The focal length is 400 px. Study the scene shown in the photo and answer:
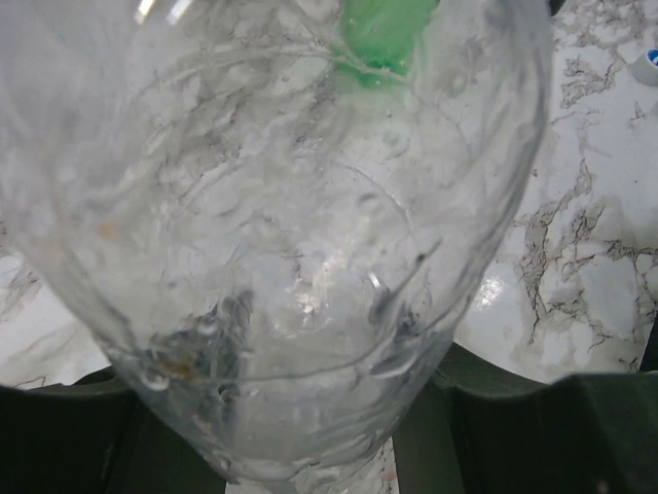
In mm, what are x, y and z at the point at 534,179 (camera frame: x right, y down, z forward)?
(143, -51, 283)

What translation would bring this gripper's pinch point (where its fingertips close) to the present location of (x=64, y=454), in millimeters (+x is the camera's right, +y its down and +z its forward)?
(-29, 8, -97)

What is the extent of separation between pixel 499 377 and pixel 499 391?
13 millimetres

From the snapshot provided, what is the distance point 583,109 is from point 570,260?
0.484 feet

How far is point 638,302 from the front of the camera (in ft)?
0.819

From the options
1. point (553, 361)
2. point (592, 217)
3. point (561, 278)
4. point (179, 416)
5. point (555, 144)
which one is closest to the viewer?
point (179, 416)

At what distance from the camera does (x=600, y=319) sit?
24.1 cm

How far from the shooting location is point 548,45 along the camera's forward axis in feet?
1.156

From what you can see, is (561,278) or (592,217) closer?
(561,278)

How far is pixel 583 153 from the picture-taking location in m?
0.301

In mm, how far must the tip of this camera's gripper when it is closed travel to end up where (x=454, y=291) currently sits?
112

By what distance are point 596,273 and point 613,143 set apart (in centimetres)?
12.3

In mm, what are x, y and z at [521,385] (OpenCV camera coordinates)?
(33, 23, 70)

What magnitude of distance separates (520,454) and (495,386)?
22mm

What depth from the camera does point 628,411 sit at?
0.032m

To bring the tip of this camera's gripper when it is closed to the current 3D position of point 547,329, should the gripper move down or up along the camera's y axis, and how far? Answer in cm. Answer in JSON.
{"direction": "down", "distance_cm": 2.7}

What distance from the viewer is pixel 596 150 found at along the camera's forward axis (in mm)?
304

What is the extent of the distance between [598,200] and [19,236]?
384mm

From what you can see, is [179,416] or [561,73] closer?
[179,416]

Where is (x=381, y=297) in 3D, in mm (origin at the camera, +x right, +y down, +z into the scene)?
(26, 24, 209)

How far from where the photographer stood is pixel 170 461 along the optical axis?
77mm

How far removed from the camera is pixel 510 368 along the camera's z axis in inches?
8.67

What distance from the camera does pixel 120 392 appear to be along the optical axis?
62 mm

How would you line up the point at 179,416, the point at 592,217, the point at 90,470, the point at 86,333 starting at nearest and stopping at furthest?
the point at 90,470
the point at 179,416
the point at 86,333
the point at 592,217

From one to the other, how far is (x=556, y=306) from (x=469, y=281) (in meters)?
0.056

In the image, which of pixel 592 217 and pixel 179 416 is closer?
pixel 179 416

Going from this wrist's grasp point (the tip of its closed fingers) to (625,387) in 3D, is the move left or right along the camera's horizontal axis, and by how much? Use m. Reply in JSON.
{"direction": "right", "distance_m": 0.031}
